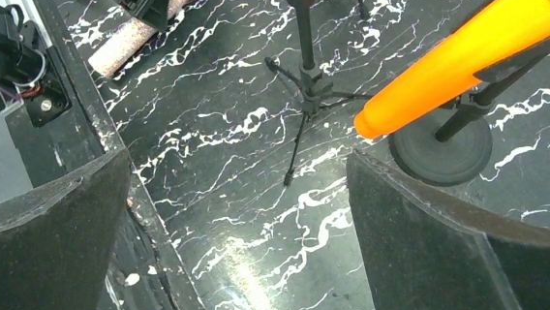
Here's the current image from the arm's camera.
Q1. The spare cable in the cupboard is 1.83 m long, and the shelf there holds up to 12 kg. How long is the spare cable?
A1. The spare cable is 1.83 m long.

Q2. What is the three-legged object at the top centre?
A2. Tripod

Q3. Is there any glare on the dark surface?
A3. Yes, a bright reflection shows on the surface near the bottom of the photo.

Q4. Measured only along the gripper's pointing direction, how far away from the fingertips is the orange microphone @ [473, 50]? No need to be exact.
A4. 8 centimeters

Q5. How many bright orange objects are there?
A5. There is one bright orange object.

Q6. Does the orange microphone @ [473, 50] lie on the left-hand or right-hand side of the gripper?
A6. right

